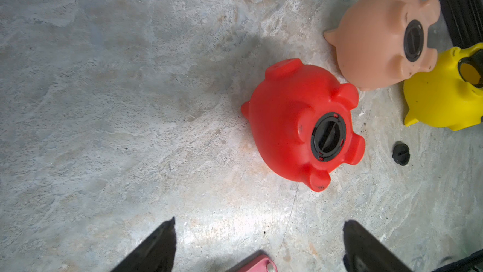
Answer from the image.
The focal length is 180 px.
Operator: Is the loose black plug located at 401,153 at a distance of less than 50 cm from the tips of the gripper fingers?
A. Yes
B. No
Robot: A
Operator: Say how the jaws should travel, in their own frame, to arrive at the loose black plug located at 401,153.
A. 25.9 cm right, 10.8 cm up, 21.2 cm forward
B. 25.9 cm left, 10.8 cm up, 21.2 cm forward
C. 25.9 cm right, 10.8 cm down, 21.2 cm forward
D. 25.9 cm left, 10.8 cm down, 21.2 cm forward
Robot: C
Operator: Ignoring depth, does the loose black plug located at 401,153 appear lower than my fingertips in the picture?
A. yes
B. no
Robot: B
